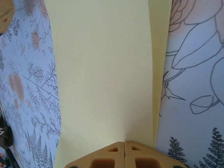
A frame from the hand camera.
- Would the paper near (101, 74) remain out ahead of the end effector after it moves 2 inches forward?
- No
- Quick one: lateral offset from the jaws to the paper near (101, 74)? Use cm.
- Left 1.5 centimetres
